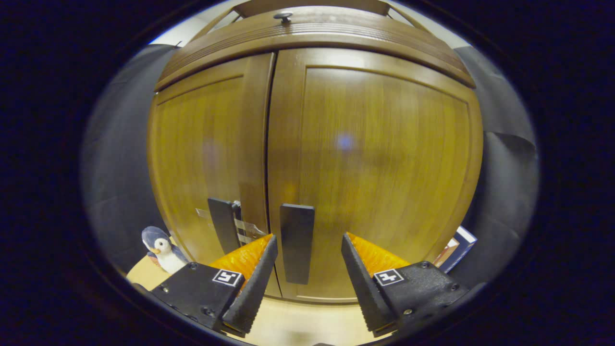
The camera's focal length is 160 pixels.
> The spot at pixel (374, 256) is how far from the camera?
9.4 centimeters.
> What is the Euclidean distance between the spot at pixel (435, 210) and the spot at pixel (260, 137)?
22.9 centimeters.
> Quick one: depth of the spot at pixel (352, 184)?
14.4 centimeters.
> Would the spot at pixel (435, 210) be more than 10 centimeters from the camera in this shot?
Yes.
